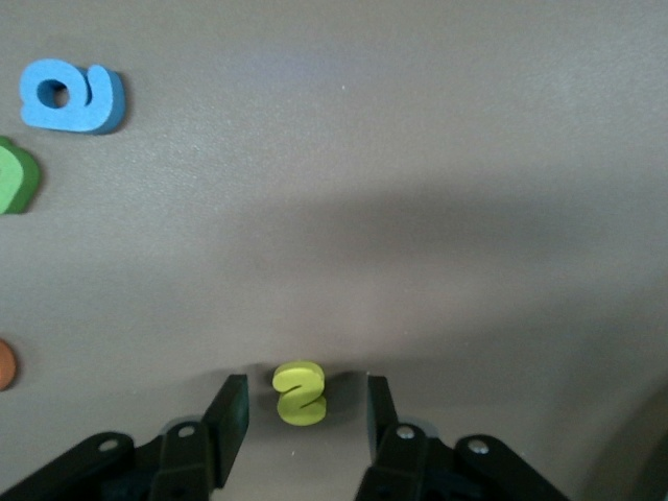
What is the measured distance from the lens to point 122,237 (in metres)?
0.159

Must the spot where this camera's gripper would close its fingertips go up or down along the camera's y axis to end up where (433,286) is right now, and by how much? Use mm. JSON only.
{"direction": "up", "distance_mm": 46}

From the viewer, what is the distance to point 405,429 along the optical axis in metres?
0.115

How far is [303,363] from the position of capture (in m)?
0.163

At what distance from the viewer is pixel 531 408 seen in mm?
166

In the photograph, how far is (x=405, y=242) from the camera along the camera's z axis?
0.157m

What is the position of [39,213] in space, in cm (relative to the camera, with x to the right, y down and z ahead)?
(-11.8, -1.5, 15.9)

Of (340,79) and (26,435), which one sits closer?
(340,79)

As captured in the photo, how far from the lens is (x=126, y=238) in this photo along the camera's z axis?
159mm

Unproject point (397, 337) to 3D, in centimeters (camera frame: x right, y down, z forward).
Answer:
(2.4, 3.4, 16.3)

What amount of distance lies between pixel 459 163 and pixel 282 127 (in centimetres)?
6.8

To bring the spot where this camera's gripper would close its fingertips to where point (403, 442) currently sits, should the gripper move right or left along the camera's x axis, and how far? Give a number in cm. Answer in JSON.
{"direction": "right", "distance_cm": 2.9}

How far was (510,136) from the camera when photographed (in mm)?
149

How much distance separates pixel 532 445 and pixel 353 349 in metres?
0.086

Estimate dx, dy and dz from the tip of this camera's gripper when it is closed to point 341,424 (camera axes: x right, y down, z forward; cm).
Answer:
(1.3, 1.3, 0.6)

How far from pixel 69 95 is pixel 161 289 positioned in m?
0.081

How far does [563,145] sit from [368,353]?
109 millimetres

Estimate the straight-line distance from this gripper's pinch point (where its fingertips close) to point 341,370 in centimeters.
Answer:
1.7

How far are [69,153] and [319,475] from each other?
0.166 m

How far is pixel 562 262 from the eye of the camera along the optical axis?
0.512ft

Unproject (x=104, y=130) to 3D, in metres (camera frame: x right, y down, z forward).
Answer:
(-0.087, -0.046, 0.151)

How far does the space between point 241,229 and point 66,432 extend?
12.0 centimetres

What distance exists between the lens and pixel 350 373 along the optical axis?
6.52 inches
